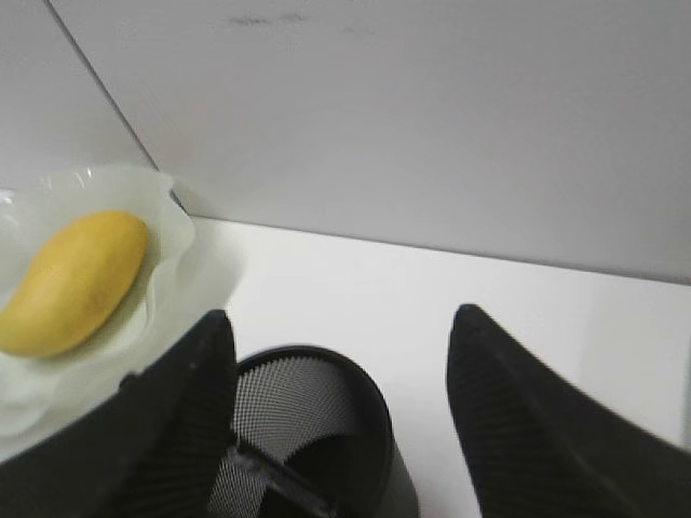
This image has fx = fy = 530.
claw alignment to the holder @ [314, 433] = left 1 centimetre, then down 11 centimetres
axial distance tip to the holder @ [314, 433] = 9 centimetres
